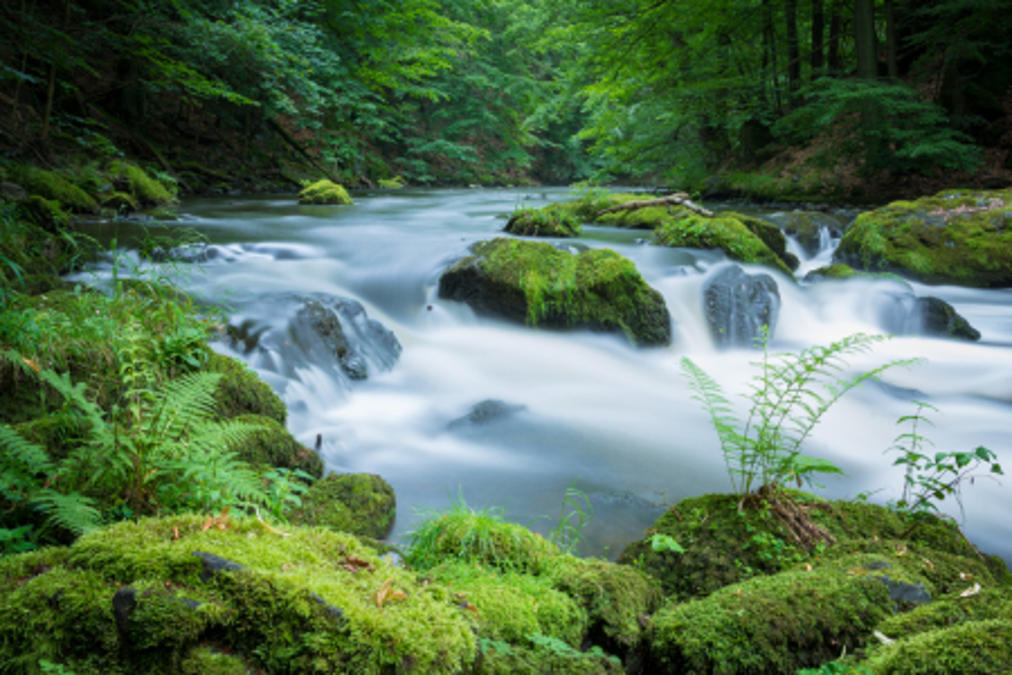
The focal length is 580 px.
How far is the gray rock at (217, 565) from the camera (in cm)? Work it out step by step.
Edges: (192, 552), (241, 568)
Physical span ≈ 13.5 cm
Span in pixels = √((241 - 192)² + (568 - 552)²) = 52 px
Depth = focal length × physical span / span in pixels = 580 × 13.5 / 52 = 150.6 cm
